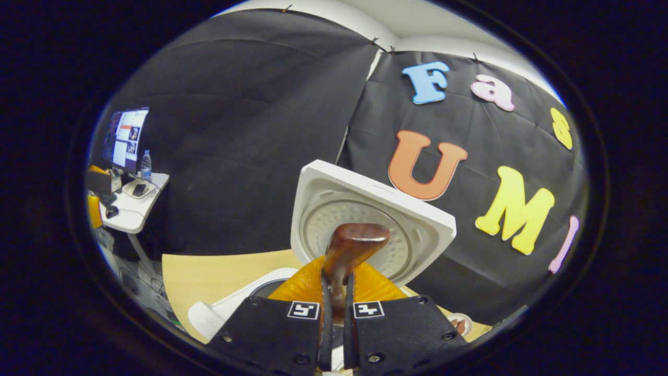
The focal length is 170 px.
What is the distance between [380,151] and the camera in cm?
73.9

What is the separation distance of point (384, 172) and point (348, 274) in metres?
0.675

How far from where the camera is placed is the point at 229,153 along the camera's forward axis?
0.802 meters

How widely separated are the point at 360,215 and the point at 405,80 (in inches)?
36.64

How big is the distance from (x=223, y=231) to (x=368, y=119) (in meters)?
1.166

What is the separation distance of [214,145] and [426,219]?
1.006m

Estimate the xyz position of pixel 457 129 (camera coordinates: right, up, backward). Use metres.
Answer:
(0.522, 0.303, -0.522)

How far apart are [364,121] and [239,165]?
0.751m

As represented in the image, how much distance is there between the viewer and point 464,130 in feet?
1.641

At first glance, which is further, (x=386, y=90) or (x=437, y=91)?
(x=386, y=90)

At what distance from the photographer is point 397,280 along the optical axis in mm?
203

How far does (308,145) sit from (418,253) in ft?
2.302

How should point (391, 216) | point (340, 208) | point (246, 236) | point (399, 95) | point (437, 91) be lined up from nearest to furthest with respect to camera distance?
point (391, 216) → point (340, 208) → point (437, 91) → point (399, 95) → point (246, 236)

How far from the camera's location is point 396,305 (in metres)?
0.061

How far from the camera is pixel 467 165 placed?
19.83 inches

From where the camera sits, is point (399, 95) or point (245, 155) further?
point (245, 155)

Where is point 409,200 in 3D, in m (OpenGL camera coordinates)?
(0.088, -0.012, -0.183)

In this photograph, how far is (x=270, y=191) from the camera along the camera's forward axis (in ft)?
2.719

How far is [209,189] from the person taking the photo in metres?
0.772

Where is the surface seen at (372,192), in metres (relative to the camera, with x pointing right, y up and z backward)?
(0.041, -0.001, -0.178)

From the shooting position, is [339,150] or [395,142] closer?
[395,142]

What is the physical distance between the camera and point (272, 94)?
74.8cm

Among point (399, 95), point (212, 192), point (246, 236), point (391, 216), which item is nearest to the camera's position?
point (391, 216)
